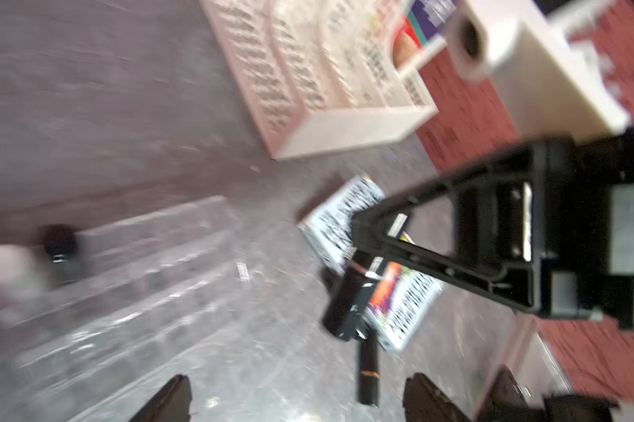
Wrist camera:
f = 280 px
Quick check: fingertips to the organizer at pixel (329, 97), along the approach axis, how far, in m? 0.35 m
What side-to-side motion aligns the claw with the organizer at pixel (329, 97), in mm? 44 mm to the right
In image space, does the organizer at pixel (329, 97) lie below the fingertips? no
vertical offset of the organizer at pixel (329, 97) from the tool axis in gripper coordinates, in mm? 71 mm up
